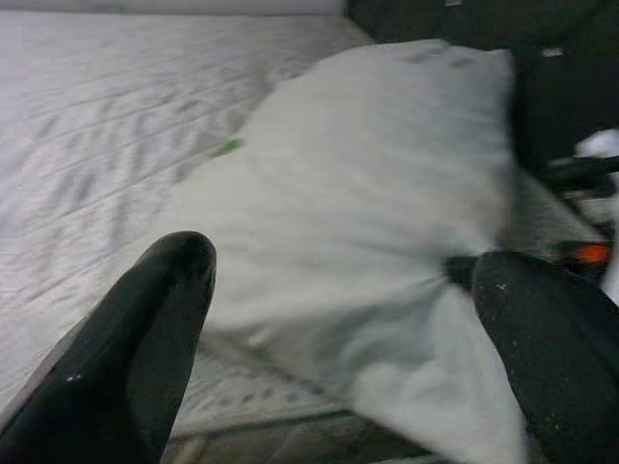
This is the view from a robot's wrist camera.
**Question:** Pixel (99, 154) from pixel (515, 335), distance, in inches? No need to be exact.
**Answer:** Roughly 25 in.

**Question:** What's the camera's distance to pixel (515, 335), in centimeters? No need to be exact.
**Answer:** Roughly 8 cm.

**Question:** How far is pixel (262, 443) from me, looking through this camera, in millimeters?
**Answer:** Roughly 321 mm.

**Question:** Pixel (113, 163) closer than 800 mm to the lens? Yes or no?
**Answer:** Yes.

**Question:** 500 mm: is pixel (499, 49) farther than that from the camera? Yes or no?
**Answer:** Yes.

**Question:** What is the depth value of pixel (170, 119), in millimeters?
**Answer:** Roughly 715 mm.

